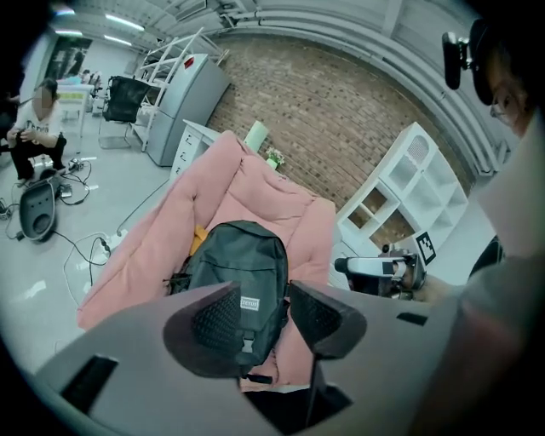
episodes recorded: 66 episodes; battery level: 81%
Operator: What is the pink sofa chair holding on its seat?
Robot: A dark backpack is resting on the seat of the pink sofa chair.
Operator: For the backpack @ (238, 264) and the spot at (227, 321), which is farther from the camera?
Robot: the backpack @ (238, 264)
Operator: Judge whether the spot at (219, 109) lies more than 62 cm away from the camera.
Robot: yes
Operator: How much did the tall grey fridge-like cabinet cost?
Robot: The photo can't show what the cabinet cost, so I can't tell.
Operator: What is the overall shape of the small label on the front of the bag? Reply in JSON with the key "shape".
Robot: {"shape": "rectangle"}
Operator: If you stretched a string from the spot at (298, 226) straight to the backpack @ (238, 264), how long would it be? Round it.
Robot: 34 cm
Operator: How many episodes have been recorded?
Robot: 66 episodes
